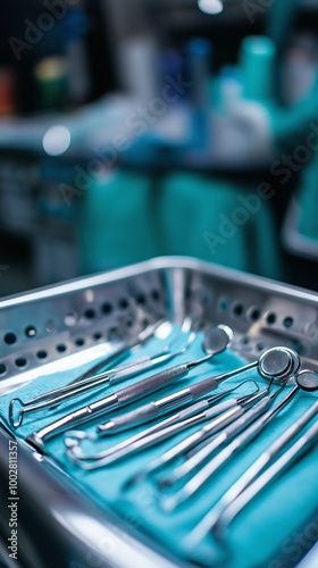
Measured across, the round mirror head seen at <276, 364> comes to 24 mm.
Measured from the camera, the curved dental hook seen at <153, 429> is 553 mm away.
